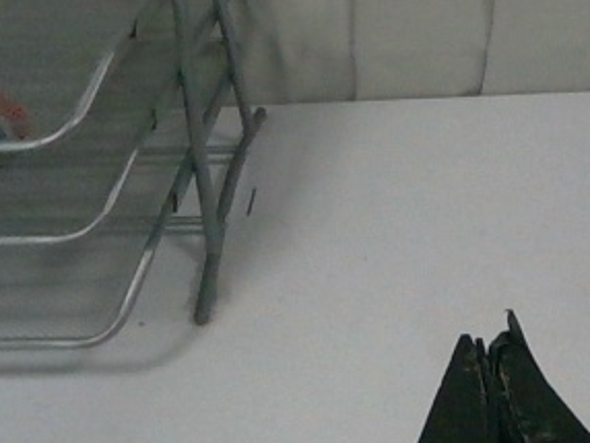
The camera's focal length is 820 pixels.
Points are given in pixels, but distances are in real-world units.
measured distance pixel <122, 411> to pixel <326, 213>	210 millimetres
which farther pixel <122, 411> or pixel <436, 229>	pixel <436, 229>
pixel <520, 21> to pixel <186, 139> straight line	295 millimetres
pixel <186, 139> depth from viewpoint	612 millimetres
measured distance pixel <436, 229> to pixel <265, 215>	124 millimetres
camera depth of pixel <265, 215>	603 millimetres
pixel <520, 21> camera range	669 millimetres
